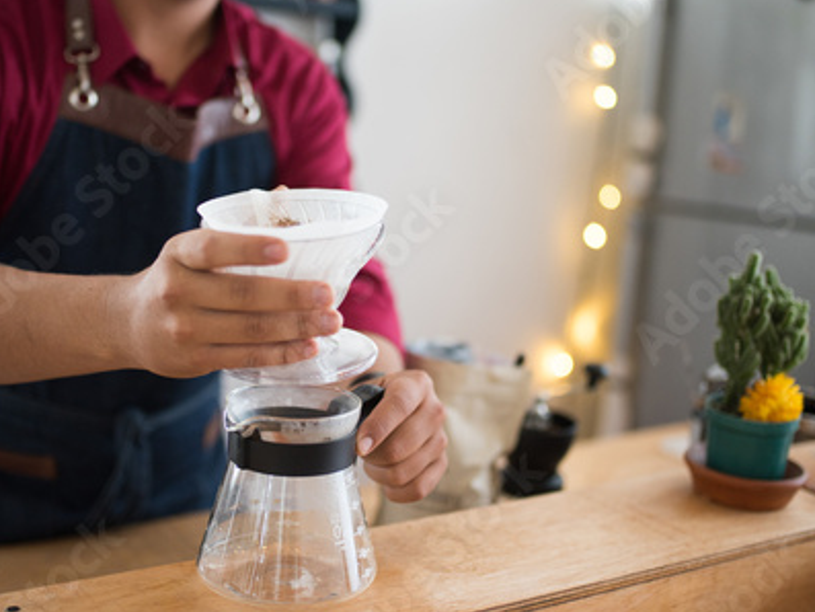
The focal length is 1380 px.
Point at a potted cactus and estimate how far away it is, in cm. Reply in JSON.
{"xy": [756, 374], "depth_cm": 112.8}
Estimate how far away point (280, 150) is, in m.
1.361
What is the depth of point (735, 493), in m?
1.052
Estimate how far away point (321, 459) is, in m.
0.880
